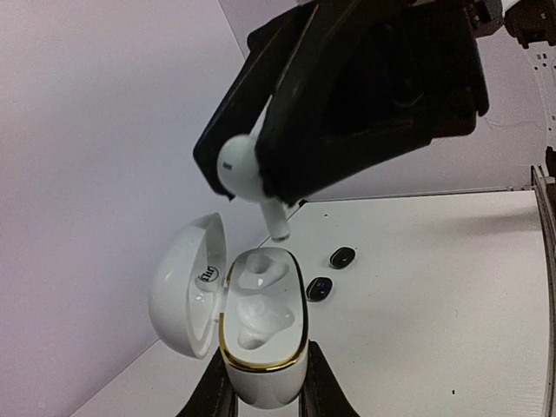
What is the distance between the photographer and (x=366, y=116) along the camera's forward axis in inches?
3.63

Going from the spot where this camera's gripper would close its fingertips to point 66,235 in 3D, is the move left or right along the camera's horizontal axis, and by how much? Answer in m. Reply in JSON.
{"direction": "left", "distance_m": 0.408}

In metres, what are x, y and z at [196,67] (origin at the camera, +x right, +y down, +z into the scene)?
(-0.200, -0.371, 0.730)

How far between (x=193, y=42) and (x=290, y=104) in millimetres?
814

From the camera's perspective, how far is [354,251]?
61.5 cm

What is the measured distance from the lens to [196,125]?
0.731m

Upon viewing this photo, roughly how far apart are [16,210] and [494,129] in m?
1.053

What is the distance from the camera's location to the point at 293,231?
84.1 centimetres

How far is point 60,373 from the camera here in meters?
0.445

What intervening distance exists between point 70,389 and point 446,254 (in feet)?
2.721

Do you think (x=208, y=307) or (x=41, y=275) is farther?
(x=41, y=275)

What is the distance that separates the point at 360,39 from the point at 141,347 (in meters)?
0.724

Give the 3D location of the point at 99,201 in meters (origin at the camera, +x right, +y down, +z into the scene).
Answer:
(-0.357, -0.005, 0.548)

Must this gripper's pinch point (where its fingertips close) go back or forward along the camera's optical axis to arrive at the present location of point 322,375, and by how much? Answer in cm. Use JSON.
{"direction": "back", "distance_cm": 2.5}

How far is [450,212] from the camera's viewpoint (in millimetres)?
593

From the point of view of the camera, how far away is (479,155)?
24.06 inches

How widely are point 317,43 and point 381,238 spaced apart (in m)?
0.621

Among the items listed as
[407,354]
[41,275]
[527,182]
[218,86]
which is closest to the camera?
[407,354]

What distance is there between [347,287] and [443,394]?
287mm

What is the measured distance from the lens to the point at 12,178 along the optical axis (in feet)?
1.358

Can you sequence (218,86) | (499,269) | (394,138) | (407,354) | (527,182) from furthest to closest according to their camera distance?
(218,86), (527,182), (499,269), (407,354), (394,138)

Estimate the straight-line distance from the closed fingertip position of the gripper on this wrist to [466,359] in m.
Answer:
0.356

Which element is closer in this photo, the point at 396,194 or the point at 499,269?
the point at 499,269

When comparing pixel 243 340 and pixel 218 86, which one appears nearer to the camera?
pixel 243 340

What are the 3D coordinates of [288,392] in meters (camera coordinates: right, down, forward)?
(0.005, 0.047, 0.064)

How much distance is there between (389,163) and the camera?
30.68 inches

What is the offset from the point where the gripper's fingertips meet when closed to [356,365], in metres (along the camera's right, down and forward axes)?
(0.124, 0.180, 0.276)
